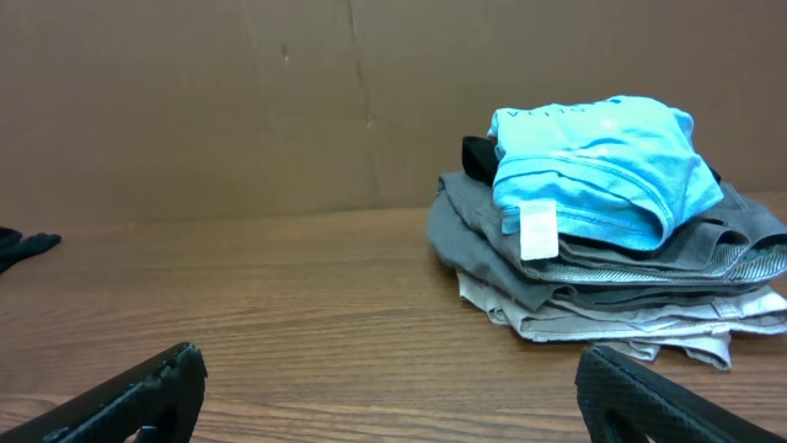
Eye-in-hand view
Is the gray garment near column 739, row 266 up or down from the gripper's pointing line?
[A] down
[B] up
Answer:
A
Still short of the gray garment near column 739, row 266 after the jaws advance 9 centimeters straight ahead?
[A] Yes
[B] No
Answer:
A
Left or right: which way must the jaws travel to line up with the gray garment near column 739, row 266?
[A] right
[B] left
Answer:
A
